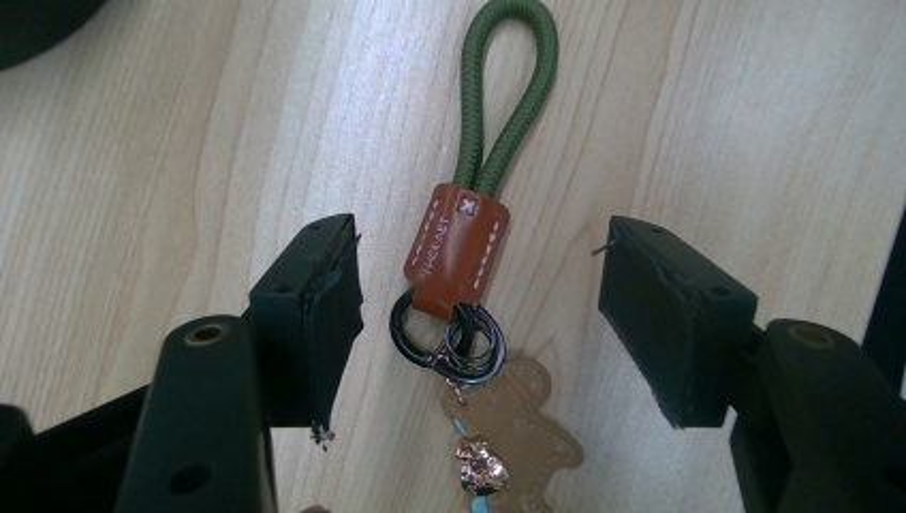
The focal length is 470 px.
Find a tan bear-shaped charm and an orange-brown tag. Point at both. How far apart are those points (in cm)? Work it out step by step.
Tan bear-shaped charm: pixel (537, 445), depth ≈ 15.2 cm
Orange-brown tag: pixel (451, 259), depth ≈ 14.0 cm
Offset across the image ≈ 6.7 cm
Depth offset = 15.2 - 14.0 = 1.2 cm
Total distance = √(offset across the image² + depth offset²) = √(6.7² + 1.2²) = 6.8 cm
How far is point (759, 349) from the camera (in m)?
0.07
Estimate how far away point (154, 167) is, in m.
0.15
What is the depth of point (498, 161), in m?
0.15
